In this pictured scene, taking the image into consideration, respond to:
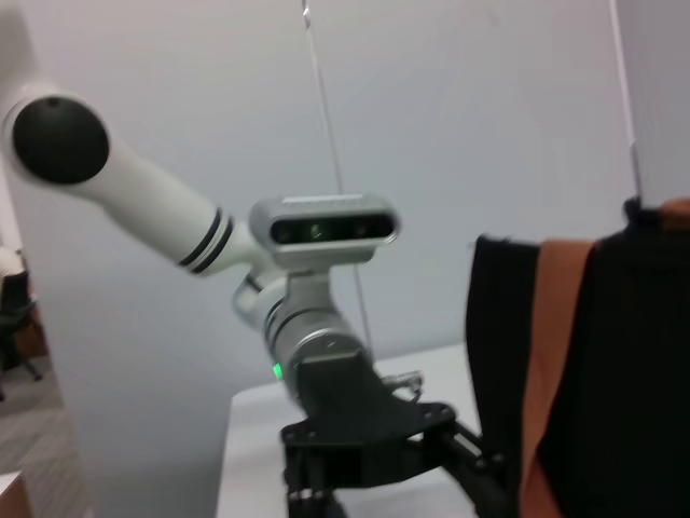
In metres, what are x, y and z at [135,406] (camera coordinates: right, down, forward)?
(-0.283, 0.190, 0.856)

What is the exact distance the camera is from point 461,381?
733 millimetres

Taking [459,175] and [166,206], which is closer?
[166,206]

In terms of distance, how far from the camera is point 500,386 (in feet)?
1.119

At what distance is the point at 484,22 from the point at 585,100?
172 mm

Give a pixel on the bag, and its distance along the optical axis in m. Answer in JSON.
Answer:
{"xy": [613, 378], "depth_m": 0.283}

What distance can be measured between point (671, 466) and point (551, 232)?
0.652 meters

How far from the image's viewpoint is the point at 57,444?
7.859ft

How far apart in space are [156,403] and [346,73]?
491 millimetres

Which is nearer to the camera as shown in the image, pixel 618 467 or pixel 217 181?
pixel 618 467

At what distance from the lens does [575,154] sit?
883mm

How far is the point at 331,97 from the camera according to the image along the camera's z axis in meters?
0.831

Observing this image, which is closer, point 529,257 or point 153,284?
point 529,257

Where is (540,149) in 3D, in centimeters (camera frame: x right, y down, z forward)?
(25.1, -14.8, 87.6)

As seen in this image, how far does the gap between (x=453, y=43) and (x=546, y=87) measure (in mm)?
138

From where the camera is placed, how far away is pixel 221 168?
0.823m

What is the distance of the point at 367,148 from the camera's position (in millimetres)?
844

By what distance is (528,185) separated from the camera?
34.62 inches
